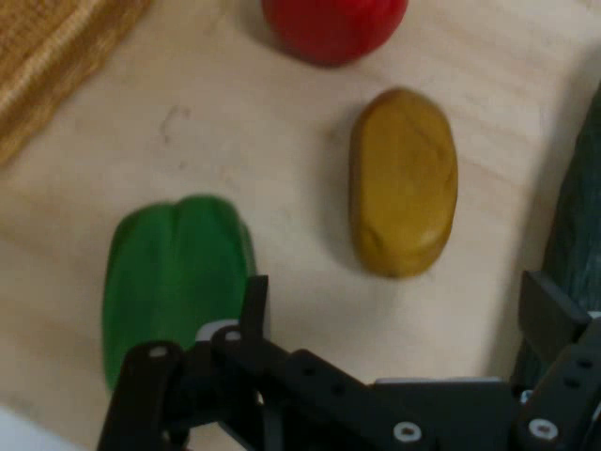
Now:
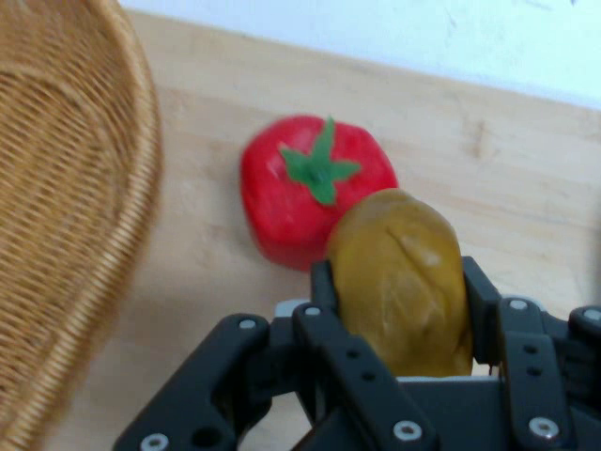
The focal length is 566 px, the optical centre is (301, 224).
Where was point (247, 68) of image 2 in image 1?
out of view
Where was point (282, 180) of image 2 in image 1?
out of view
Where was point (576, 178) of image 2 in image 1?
[561, 31]
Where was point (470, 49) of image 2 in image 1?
out of view
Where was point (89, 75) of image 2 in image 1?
out of view
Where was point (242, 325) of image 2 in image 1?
on the gripper
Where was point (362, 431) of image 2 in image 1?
on the gripper
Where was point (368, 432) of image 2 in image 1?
on the gripper
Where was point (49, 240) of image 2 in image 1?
out of view
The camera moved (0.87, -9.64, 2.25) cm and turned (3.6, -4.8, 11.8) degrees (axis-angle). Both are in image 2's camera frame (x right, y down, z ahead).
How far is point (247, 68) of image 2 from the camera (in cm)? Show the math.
In image 1: out of view, so can't triangulate
Depth ≈ 34.7 cm
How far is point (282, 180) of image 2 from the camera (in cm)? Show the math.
In image 1: out of view, so can't triangulate
Depth ≈ 24.9 cm
